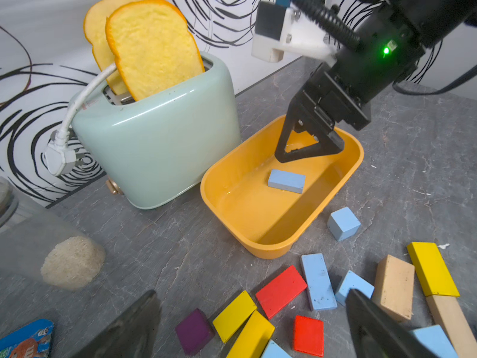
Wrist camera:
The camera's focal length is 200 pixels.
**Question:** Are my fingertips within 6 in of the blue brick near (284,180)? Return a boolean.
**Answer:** False

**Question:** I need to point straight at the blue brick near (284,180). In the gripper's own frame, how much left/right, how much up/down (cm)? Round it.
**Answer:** Right: 6 cm; down: 7 cm.

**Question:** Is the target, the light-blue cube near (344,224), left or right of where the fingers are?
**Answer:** Right.

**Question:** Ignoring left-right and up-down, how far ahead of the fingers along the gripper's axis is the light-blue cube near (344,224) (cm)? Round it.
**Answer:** ~16 cm.

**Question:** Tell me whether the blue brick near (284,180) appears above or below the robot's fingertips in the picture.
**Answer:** Above.

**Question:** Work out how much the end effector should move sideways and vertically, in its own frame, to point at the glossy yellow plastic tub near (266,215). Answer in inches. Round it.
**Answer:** Right: 1 in; down: 4 in.

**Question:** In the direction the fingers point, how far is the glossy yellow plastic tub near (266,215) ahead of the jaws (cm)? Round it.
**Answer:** ~20 cm.

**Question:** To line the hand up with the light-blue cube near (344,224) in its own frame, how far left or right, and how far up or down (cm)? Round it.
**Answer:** Right: 13 cm; down: 9 cm.

